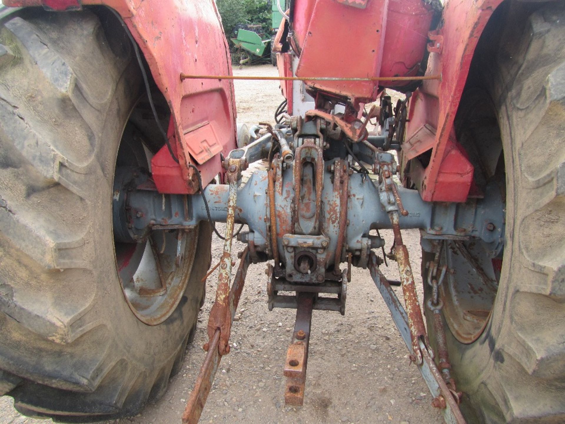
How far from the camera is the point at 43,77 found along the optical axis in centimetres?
117

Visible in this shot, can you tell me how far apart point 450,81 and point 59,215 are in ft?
4.13

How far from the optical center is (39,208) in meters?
1.13

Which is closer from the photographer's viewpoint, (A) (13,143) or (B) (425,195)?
(A) (13,143)

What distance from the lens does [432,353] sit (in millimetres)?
1370

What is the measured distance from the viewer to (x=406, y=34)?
5.58ft

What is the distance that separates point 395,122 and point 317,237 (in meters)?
1.20

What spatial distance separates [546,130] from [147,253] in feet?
6.09

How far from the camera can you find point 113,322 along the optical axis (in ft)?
4.63

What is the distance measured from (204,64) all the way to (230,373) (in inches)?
59.1

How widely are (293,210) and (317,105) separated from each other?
65cm

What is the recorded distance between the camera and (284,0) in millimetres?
4887

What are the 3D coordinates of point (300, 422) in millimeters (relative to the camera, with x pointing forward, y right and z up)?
(1856, 76, -911)

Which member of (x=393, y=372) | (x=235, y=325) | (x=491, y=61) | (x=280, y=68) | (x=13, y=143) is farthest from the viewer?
(x=280, y=68)

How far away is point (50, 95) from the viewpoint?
118cm

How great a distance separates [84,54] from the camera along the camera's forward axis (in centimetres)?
129

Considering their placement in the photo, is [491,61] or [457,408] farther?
[491,61]

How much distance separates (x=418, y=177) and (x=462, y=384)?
818mm

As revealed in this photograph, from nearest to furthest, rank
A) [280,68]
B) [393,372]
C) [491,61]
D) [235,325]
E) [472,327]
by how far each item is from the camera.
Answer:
[491,61] → [472,327] → [393,372] → [235,325] → [280,68]

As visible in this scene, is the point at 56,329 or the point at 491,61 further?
the point at 491,61

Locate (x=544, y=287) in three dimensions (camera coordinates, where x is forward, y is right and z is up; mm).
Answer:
(1022, 625, -180)

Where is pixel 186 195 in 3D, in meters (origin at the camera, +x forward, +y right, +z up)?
(1.88, -0.42, 0.07)

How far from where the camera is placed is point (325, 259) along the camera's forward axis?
1.79 meters
